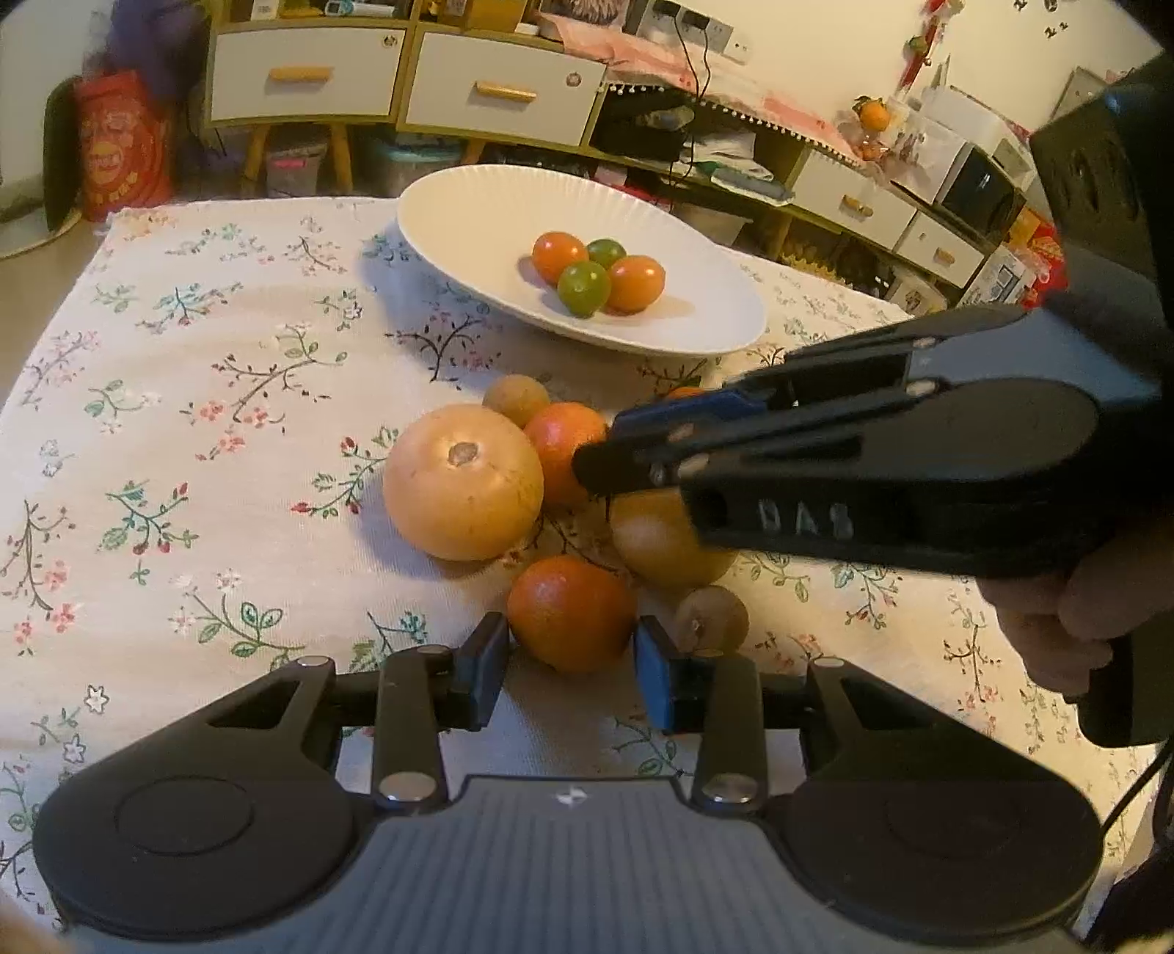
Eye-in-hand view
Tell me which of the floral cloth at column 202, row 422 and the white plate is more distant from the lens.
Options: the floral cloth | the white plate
the white plate
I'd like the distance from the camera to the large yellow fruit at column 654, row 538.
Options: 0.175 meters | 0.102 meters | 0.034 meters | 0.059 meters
0.175 meters
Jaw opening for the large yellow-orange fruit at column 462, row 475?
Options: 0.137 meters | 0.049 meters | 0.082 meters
0.049 meters
